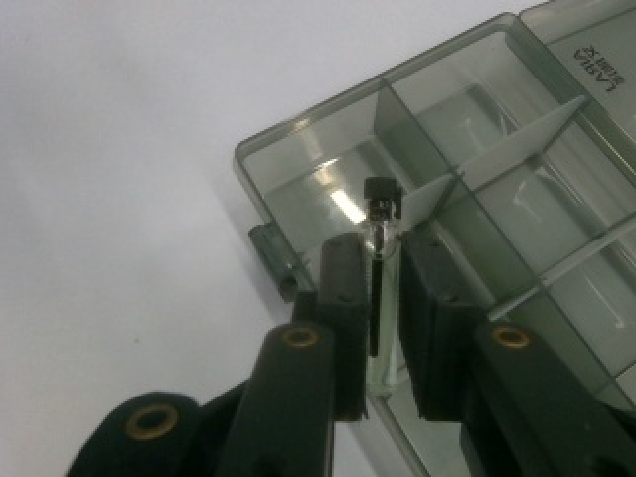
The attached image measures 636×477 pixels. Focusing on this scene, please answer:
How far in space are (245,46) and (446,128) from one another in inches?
4.32

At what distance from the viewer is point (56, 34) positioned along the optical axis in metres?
0.226

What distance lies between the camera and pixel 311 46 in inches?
8.71

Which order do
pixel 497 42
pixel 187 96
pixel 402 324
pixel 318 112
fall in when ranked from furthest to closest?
pixel 187 96
pixel 497 42
pixel 318 112
pixel 402 324

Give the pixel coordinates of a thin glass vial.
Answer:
(380, 269)

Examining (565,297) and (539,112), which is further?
(539,112)

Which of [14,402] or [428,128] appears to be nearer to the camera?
[14,402]

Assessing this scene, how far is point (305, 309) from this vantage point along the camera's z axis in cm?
8.3

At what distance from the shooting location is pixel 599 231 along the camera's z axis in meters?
0.183

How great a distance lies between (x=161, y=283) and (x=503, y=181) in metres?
0.156

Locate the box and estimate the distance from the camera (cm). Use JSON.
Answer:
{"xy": [533, 217], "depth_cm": 18.6}

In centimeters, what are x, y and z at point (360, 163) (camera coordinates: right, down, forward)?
(2.0, -3.4, 19.6)

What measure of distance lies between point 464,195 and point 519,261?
0.098 ft

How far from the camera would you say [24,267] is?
7.35 inches

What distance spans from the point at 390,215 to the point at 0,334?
174 mm

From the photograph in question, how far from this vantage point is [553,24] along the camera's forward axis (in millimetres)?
203

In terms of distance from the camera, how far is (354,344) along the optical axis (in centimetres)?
7.3

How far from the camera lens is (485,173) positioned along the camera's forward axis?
0.176m

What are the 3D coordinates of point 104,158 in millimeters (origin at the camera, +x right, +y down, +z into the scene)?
(-98, -37, 203)
